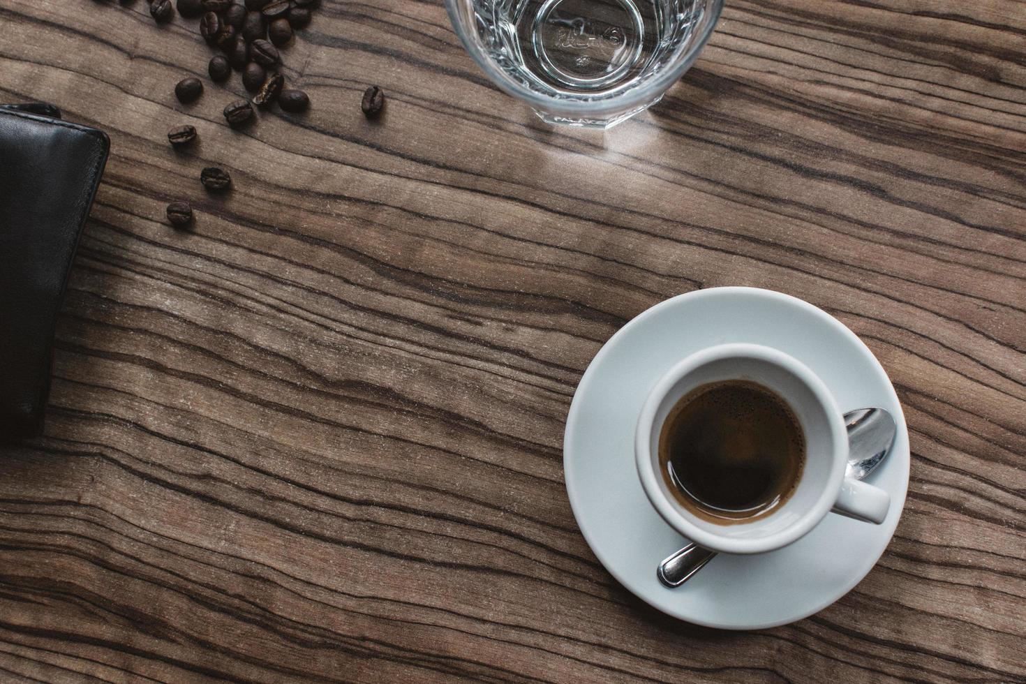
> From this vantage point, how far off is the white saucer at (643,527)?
34.4 cm.
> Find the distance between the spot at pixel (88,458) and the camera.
38.3 cm.
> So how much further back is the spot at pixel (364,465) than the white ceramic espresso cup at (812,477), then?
5.5 cm.
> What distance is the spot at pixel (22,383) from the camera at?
36.3 cm.
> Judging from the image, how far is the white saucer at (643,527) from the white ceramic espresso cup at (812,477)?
6.1 cm.
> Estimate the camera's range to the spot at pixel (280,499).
37.6 cm.
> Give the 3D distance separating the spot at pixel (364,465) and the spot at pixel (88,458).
10.9 cm.
